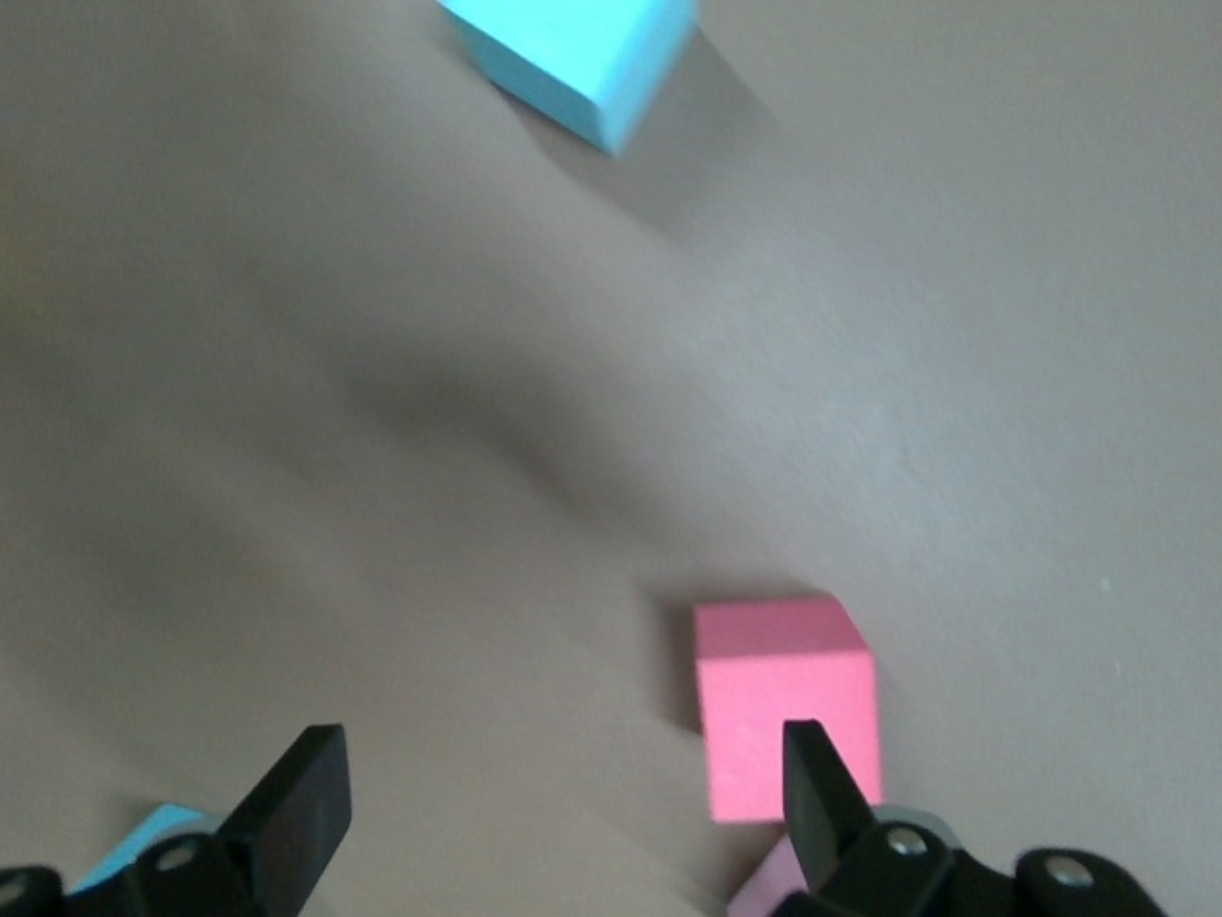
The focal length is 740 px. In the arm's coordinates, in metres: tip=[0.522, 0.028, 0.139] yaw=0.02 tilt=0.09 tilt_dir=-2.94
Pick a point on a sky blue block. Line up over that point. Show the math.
Sky blue block: pixel (180, 816)
Going straight down, the gripper lands at: (615, 560)
Offset right in the picture ~ -0.199 m
Offset up in the picture ~ -0.122 m
Picture right, in the arm's axes = (cos(yaw), sin(yaw)) = (cos(0.02), sin(0.02)) = (1.000, 0.020)
Picture up, in the arm's axes = (-sin(yaw), cos(yaw)) = (-0.020, 1.000)
Move = offset right * picture right + offset up * picture up = -0.199 * (1.000, 0.020) + (-0.122) * (-0.020, 1.000) = (-0.197, -0.126) m
Goal = tip + move = (0.522, 0.028) + (-0.197, -0.126) = (0.325, -0.098) m
Length of the move = sqrt((-0.197)**2 + (-0.126)**2) = 0.234 m
Already lined up (within 0.02 m)? 0.234 >= 0.02, so no
